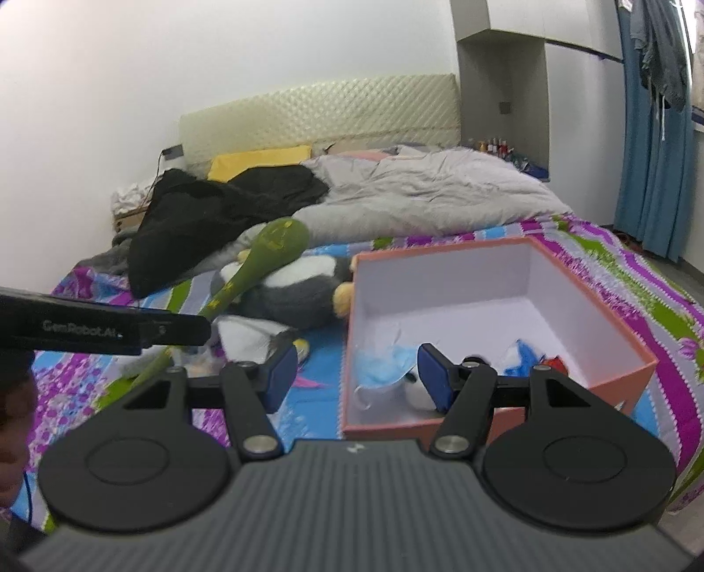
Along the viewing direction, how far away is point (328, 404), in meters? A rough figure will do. From where the picture was taken, point (328, 404) is about 0.40 m away.
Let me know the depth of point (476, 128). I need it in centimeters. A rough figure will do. In this image, the depth of point (476, 128) is roughly 191 cm.
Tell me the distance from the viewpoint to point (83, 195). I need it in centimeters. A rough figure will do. The range from the camera to point (83, 195) is 135 cm.
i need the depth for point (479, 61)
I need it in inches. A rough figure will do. Along the camera's viewing axis, point (479, 61) is 67 in out.
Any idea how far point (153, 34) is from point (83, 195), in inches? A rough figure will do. The actual distance between point (153, 34) and point (83, 195) is close to 48 in.
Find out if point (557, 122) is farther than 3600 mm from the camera nope
